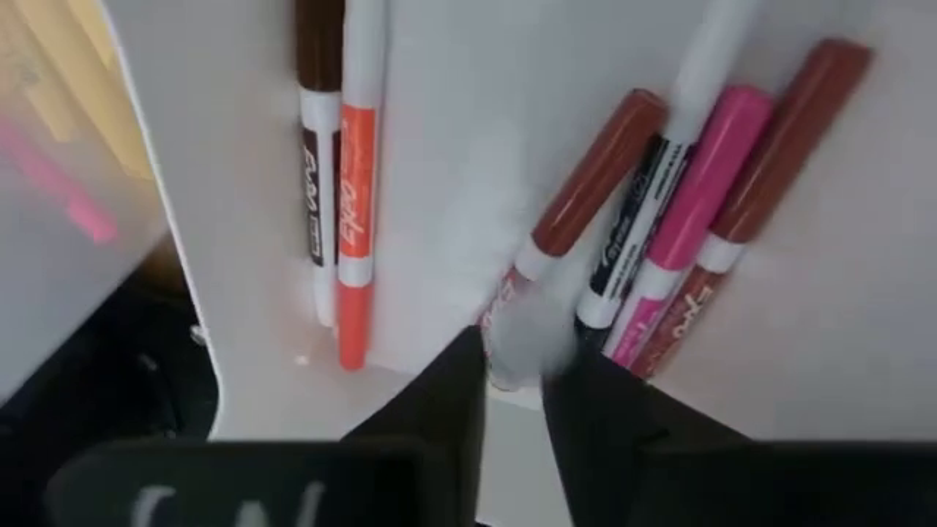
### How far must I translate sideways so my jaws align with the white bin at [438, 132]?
left by 0.020 m

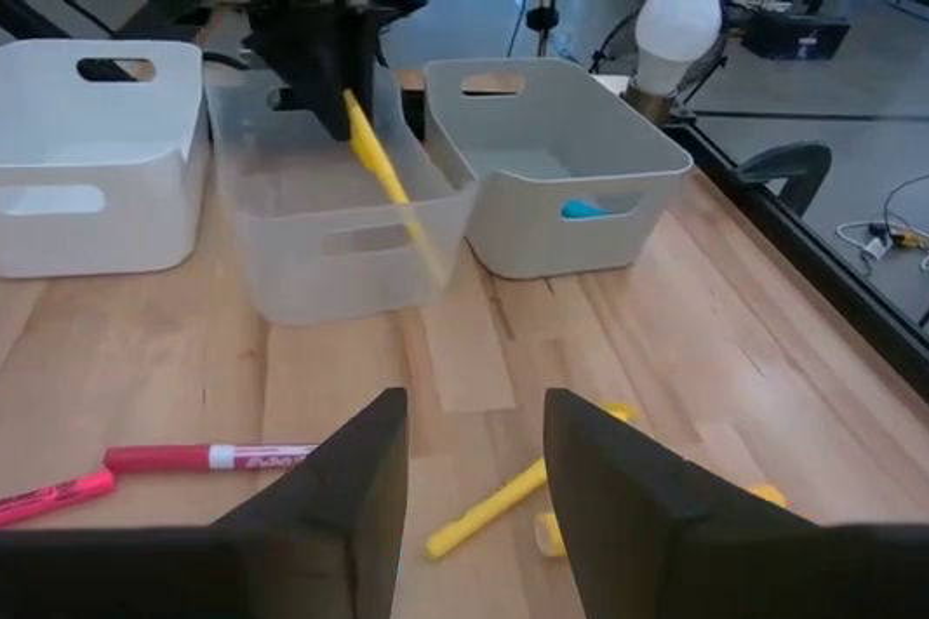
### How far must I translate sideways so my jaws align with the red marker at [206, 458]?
left by 0.113 m

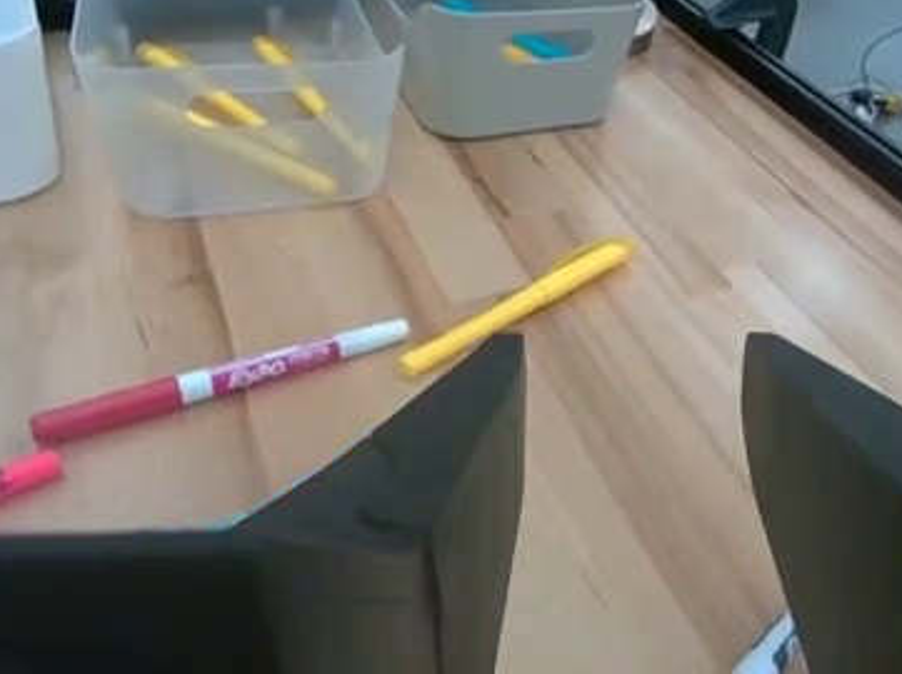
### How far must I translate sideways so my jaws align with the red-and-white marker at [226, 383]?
left by 0.136 m

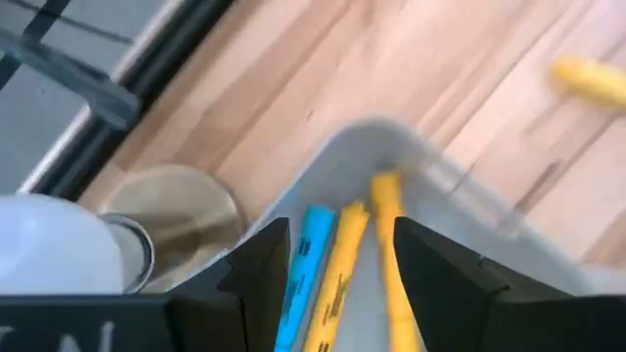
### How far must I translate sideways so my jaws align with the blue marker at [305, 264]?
left by 0.017 m

